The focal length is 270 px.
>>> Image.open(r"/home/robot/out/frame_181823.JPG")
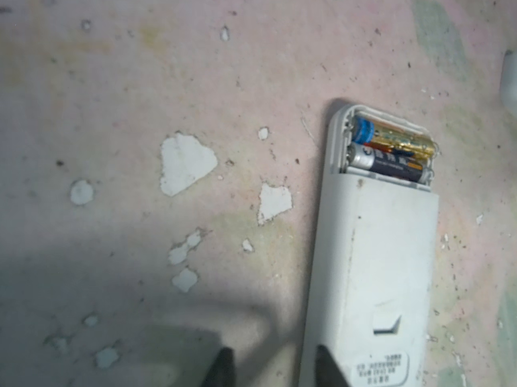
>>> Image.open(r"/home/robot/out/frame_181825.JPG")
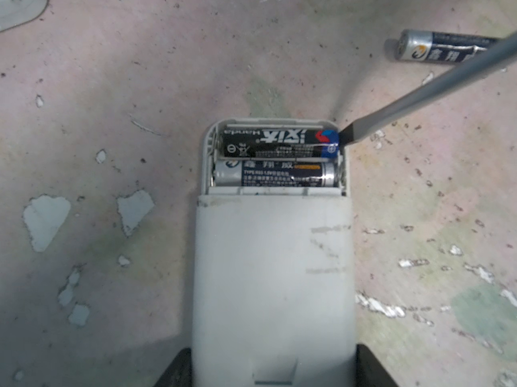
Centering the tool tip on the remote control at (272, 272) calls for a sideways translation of 0.001 m to the right.
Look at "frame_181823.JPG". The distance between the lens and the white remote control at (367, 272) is 0.104 m.
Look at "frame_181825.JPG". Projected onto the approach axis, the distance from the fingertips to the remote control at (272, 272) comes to 0.006 m.
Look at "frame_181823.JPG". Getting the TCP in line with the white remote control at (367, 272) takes 0.038 m to the right and 0.018 m up.
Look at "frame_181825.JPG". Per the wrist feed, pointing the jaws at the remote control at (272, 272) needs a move up.
